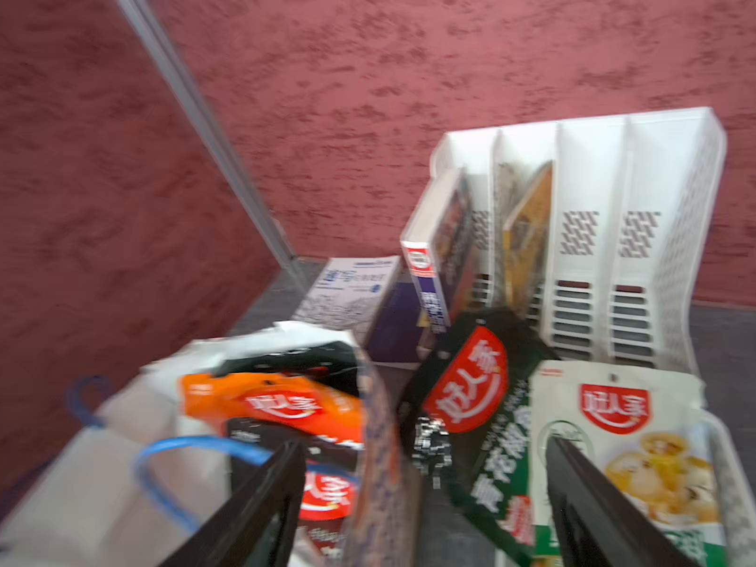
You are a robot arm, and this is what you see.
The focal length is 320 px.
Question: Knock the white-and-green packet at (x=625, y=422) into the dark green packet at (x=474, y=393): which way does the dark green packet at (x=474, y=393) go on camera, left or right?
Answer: left

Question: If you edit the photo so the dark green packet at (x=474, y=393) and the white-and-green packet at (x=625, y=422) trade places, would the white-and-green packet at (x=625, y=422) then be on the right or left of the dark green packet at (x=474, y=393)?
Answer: left

